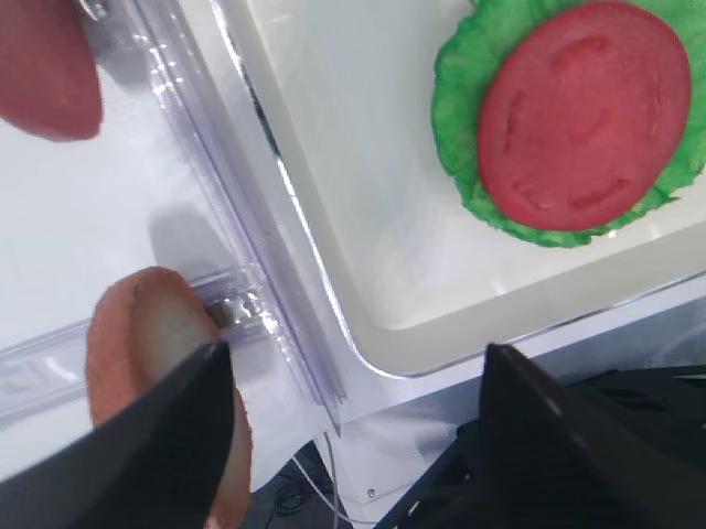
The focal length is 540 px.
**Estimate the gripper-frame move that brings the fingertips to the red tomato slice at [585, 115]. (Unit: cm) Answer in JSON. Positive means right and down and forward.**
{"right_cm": 8.2, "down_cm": -4.1, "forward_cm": 9.4}

